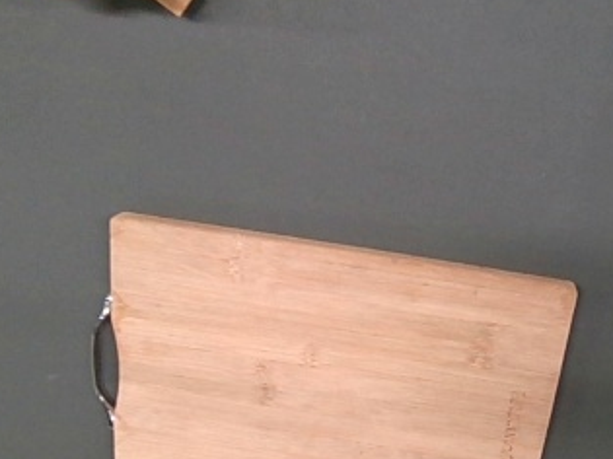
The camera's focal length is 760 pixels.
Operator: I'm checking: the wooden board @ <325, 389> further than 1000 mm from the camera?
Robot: No.
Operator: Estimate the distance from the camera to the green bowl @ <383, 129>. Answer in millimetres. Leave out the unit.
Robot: No green bowl in this image.
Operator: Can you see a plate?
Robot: No.
